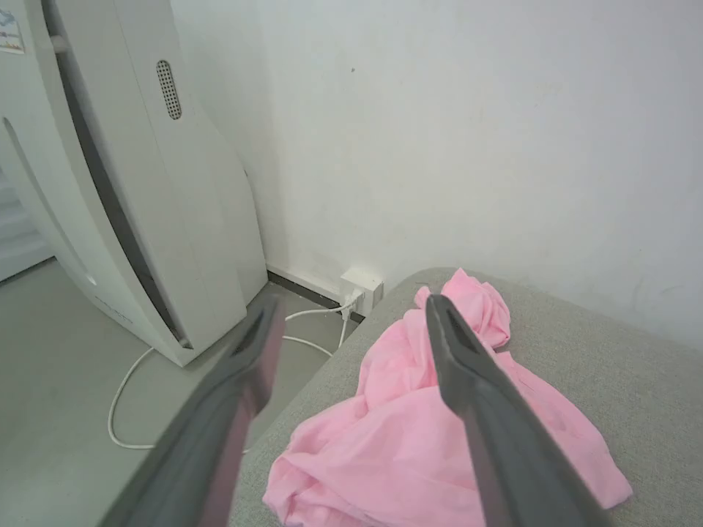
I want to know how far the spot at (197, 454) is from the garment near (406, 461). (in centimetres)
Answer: Just about 23 centimetres.
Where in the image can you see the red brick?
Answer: I don't see any red brick in this image.
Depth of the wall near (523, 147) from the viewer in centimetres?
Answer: About 51 centimetres.
